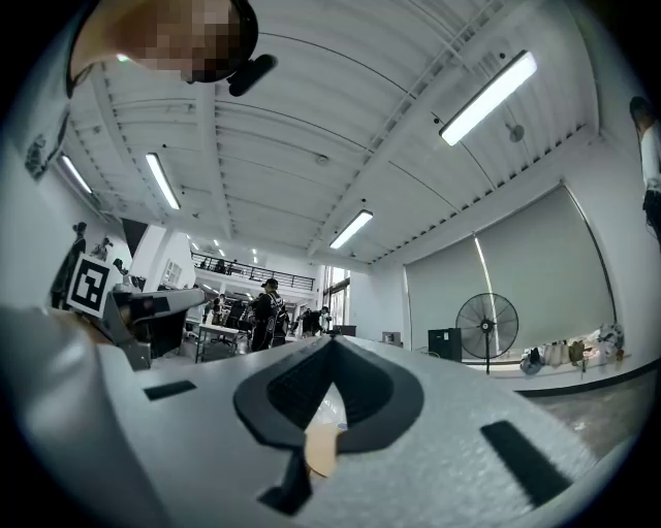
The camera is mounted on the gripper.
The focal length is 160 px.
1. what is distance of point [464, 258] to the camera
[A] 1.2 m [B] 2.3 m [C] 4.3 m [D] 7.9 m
[B] 2.3 m
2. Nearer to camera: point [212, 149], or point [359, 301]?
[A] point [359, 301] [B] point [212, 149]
[B] point [212, 149]
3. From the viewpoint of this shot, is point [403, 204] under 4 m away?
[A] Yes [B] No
[A] Yes
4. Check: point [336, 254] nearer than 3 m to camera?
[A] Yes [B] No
[B] No
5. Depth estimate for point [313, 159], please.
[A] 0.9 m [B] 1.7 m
[B] 1.7 m
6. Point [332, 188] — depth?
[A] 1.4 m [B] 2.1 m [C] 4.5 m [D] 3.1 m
[B] 2.1 m
